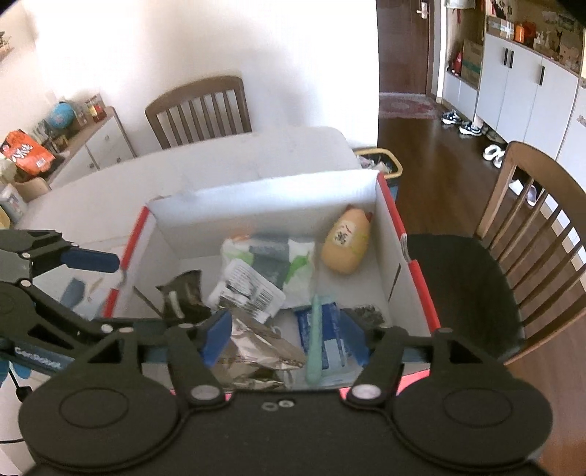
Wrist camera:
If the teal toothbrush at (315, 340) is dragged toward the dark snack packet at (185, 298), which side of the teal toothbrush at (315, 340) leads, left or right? Left
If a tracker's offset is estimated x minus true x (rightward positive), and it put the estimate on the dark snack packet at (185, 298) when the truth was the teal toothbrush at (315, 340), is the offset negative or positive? Negative
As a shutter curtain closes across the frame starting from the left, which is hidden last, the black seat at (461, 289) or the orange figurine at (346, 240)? The black seat
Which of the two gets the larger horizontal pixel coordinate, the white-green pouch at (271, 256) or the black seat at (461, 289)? The black seat
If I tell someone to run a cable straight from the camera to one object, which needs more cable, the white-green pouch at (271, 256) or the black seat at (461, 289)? The black seat
